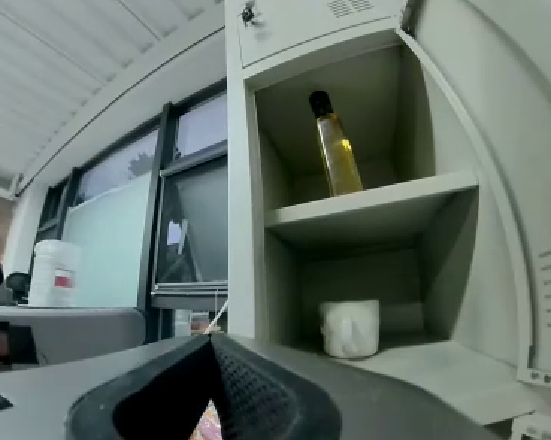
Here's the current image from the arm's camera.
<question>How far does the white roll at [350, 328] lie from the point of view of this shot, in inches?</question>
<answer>12.7 inches</answer>
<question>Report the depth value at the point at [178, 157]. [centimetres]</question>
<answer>158.0 centimetres</answer>
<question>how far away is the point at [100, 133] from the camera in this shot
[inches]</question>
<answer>70.8 inches</answer>
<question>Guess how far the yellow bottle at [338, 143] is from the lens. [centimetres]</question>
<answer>32.5 centimetres</answer>
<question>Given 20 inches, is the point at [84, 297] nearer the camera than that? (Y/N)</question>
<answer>N</answer>
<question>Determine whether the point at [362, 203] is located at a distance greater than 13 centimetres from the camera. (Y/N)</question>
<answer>Y</answer>
